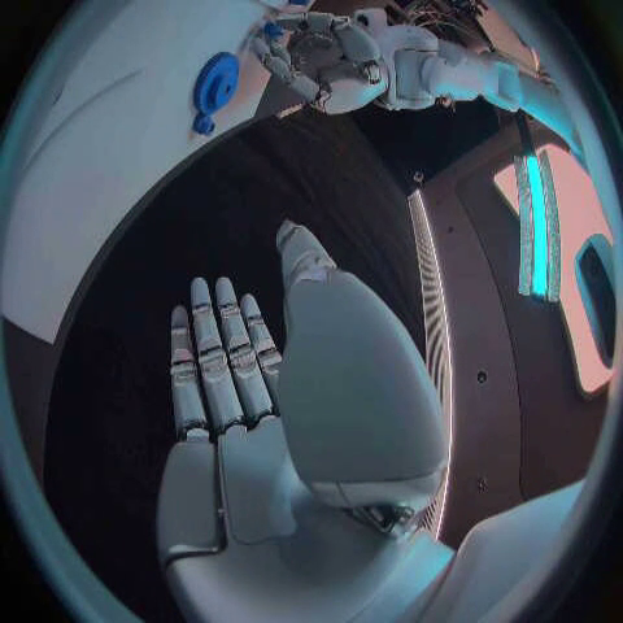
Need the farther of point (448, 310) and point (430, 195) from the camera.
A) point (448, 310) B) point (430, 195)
B
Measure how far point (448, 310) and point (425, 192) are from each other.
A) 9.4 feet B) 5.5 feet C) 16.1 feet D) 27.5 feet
B
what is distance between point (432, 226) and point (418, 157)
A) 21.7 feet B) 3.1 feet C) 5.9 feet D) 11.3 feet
B
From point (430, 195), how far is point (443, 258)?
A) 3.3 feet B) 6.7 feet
A
